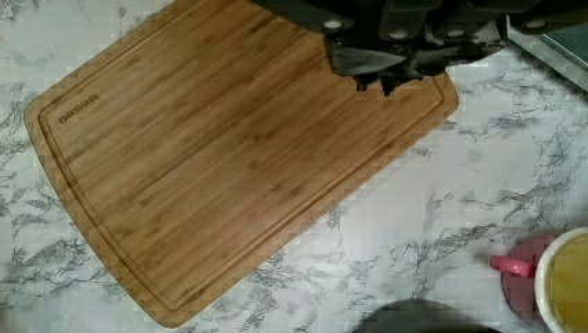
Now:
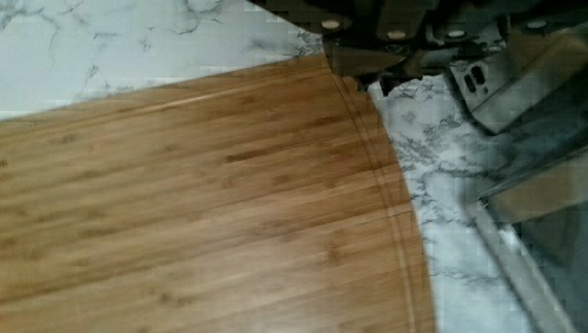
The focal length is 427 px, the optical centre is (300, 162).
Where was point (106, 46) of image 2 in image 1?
out of view
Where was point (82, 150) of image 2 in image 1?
[146, 66]
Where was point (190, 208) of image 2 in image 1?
[243, 74]
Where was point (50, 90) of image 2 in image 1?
[98, 39]
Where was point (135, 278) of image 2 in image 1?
[227, 134]
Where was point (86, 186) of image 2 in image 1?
[162, 89]
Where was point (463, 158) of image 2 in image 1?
out of view
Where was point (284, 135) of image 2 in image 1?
out of view
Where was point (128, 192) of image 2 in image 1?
[194, 81]
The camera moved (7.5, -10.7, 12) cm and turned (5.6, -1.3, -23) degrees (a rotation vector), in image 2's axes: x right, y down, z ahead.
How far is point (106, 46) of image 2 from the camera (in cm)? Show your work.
Match in image 1: out of view, so can't triangulate
Depth by eye ~ 42.2 cm
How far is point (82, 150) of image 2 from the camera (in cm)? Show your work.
Match in image 1: (146, 66)
Lens distortion: small
Without the rotation = (146, 66) rotated by (-5.6, 1.3, 23) degrees = (200, 60)
Disparity in x = 200 - 82 = 118 px
Pixels from centre = 200 - 300 = -100 px
Depth = (focal length * move right - pixels from centre * move ahead) / disparity = (427 * 7.5 - (-100) * 12) / 118 = (3202.5 - (-1200)) / 118 = 4402.5 / 118 = 37.3 cm
